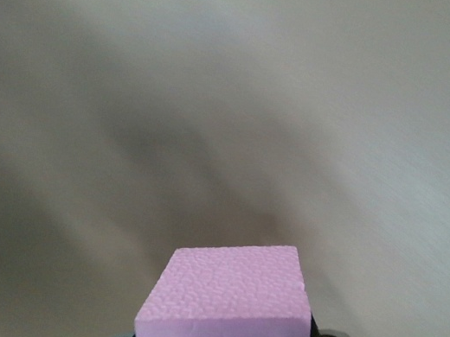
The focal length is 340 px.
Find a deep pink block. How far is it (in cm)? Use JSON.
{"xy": [223, 321], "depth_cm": 10.7}
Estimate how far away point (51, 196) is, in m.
0.235
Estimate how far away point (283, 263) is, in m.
0.143
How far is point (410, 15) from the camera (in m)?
0.187
